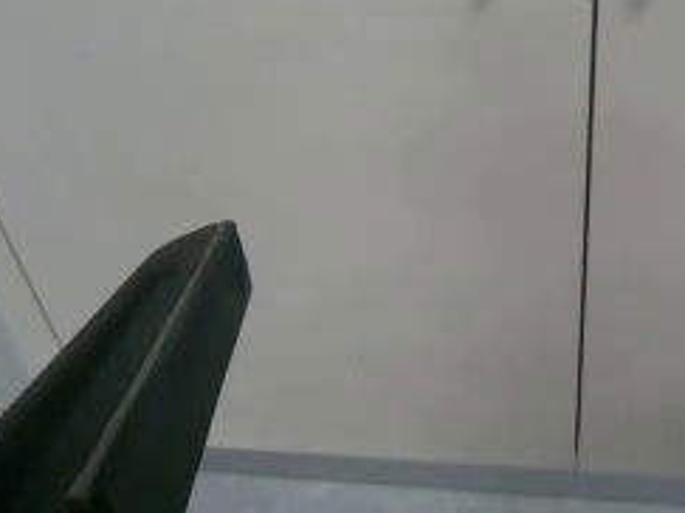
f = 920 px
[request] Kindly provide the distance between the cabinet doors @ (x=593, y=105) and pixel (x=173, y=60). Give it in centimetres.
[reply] 22.4
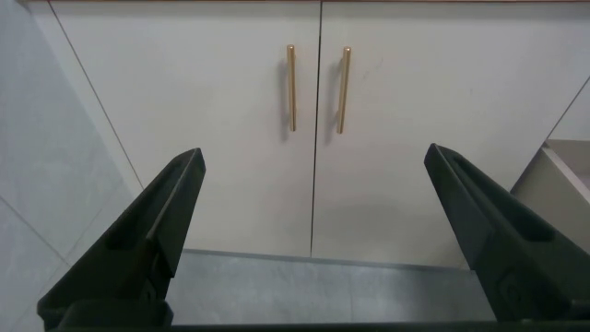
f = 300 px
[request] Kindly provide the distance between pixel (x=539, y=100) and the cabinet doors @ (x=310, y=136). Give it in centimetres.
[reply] 34.5
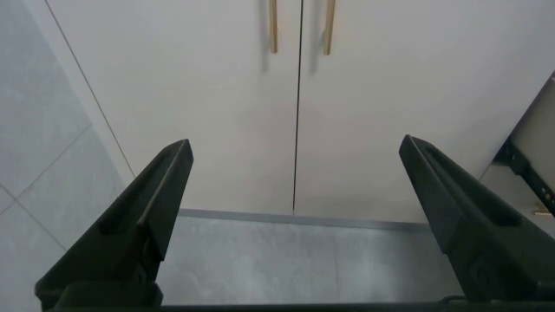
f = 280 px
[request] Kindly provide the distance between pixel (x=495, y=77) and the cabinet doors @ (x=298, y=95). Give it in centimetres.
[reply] 29.8
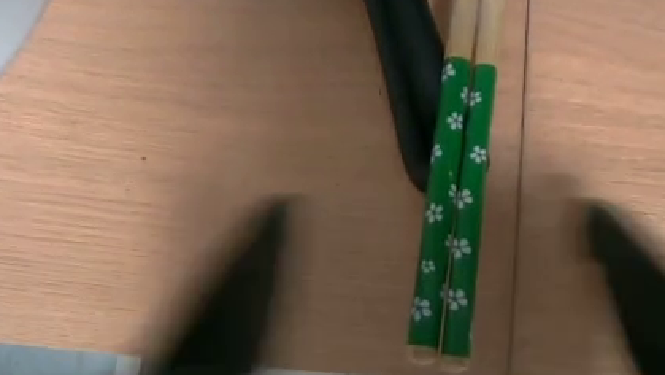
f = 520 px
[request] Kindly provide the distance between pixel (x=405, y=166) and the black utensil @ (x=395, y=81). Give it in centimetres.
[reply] 2.2
